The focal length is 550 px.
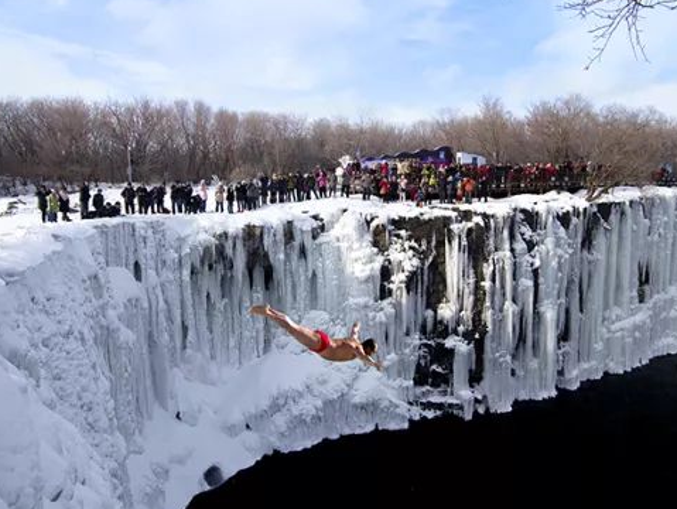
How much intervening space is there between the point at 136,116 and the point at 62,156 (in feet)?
18.5

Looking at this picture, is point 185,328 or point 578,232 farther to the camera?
point 578,232

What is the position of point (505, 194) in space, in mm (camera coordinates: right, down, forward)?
(6201, -2232, 20365)

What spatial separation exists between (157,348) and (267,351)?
354 centimetres

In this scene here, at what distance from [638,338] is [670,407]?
318 cm

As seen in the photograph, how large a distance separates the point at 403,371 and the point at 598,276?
7.48m

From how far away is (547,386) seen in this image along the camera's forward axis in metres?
17.0

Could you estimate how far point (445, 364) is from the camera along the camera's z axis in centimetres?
1642

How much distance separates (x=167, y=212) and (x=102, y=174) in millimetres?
18778

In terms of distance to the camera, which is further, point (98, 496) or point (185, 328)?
point (185, 328)

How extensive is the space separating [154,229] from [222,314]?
3.02 meters

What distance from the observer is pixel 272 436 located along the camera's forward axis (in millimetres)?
14296

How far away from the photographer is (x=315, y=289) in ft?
52.7

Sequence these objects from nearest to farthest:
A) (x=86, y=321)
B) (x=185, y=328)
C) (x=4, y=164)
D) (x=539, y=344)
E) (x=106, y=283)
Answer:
(x=86, y=321)
(x=106, y=283)
(x=185, y=328)
(x=539, y=344)
(x=4, y=164)

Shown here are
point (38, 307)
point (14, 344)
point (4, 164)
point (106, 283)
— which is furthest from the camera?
point (4, 164)

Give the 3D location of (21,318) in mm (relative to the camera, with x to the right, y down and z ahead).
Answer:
(-3662, 744, 6520)

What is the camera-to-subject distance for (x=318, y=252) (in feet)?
52.3

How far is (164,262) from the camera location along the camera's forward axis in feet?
44.2

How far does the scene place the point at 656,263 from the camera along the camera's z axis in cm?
2024

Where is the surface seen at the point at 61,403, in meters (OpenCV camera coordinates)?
(-3.44, 1.85, 6.99)

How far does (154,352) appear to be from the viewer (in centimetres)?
1276

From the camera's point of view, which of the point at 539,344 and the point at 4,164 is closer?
the point at 539,344

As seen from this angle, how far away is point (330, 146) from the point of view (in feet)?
143
